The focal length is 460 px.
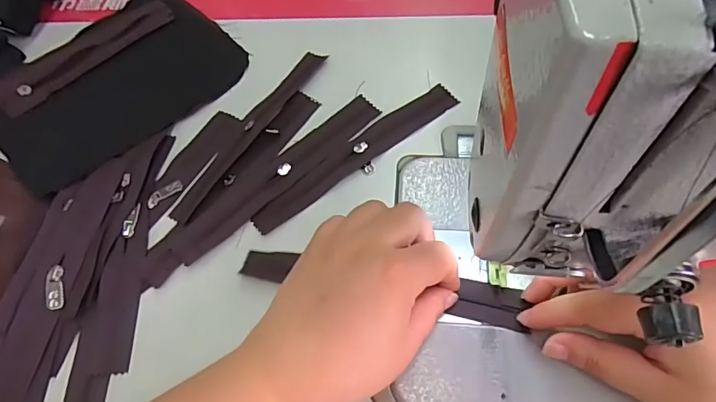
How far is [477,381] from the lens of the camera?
0.270 metres

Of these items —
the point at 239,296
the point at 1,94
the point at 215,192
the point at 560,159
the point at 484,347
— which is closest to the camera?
the point at 560,159

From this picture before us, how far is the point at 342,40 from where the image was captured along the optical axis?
1.349 ft

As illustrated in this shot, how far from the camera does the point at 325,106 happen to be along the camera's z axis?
1.260 ft

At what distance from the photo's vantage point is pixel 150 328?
301mm

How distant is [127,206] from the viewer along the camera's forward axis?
340 mm

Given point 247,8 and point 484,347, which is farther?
point 247,8

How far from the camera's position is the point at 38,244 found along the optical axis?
12.67 inches

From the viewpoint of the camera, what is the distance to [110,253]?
32.0cm

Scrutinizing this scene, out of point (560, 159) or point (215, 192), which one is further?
point (215, 192)

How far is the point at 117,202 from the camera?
0.342 m

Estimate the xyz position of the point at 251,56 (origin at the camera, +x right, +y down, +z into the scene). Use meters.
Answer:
(-0.096, -0.130, 0.420)

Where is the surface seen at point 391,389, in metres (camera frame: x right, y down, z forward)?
(0.019, 0.110, 0.270)

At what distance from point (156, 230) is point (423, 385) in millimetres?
214

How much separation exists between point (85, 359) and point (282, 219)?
5.98 inches

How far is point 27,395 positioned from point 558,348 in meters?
0.311

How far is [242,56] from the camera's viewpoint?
42.2 centimetres

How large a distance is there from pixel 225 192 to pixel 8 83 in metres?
0.232

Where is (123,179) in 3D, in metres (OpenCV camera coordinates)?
(-0.177, -0.016, 0.349)

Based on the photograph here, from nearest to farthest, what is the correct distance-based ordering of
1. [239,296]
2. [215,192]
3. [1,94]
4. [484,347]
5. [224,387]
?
1. [224,387]
2. [484,347]
3. [239,296]
4. [215,192]
5. [1,94]

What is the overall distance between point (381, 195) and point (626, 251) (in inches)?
7.45

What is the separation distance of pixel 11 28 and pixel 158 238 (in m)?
0.273
